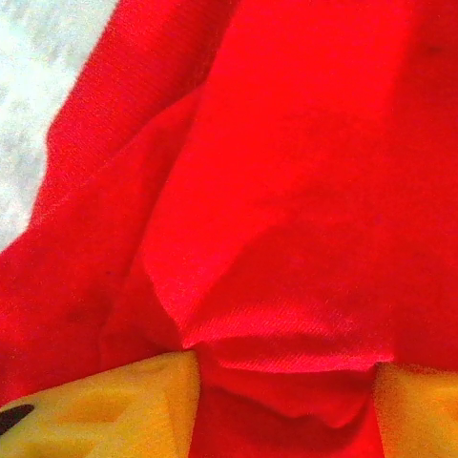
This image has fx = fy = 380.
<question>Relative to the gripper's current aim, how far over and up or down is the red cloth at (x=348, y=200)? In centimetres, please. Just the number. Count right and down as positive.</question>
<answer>[1, -4]</answer>
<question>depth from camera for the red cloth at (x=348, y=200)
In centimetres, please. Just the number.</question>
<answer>7</answer>
